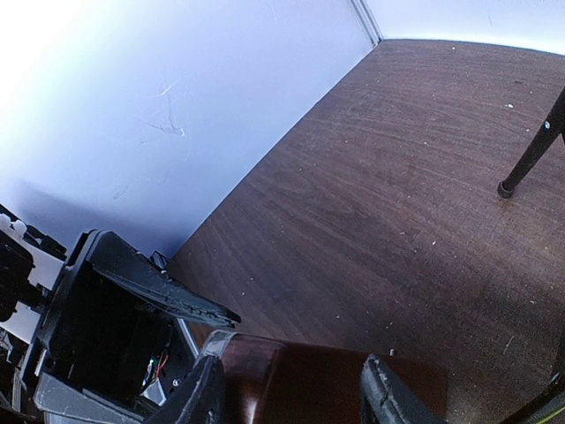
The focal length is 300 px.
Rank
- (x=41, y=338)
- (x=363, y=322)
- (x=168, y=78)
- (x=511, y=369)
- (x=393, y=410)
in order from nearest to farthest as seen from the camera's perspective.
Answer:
1. (x=393, y=410)
2. (x=41, y=338)
3. (x=511, y=369)
4. (x=363, y=322)
5. (x=168, y=78)

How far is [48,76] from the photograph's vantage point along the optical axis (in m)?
0.351

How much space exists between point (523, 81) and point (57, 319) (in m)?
0.563

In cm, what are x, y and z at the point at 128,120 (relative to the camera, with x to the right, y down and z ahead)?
(-27.9, -15.7, 46.1)

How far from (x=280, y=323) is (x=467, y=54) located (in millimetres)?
538

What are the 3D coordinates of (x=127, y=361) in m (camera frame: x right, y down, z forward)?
(-0.087, 0.083, 0.134)

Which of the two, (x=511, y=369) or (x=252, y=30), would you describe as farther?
(x=252, y=30)

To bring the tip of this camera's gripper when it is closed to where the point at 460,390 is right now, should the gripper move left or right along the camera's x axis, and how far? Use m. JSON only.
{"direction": "right", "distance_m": 0.143}

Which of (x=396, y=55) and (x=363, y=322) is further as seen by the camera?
(x=396, y=55)

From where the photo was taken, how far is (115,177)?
484 mm

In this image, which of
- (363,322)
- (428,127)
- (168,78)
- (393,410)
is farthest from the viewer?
(168,78)

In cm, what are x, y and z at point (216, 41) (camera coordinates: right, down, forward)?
(-13.0, -31.1, 48.5)

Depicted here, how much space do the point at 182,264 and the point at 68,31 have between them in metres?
0.459

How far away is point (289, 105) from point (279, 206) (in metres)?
0.269

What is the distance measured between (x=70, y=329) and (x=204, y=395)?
0.289 feet

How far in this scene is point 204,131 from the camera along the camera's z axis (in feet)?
1.786

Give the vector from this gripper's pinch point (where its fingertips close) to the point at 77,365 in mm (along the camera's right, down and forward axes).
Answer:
(-102, 19, 13)

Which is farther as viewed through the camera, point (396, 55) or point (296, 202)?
point (396, 55)

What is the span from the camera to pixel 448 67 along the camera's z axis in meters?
0.430

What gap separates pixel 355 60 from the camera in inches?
25.82

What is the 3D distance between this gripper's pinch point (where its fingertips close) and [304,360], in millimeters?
7

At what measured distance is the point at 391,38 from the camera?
1.995 ft

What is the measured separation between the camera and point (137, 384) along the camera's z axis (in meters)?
0.134

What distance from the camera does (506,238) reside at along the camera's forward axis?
24.0 cm

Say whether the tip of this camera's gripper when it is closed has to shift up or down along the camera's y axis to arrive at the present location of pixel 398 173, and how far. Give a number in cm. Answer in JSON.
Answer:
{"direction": "up", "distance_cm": 10.1}

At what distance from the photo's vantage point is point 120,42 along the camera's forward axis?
1.305ft

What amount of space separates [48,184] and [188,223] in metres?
0.297
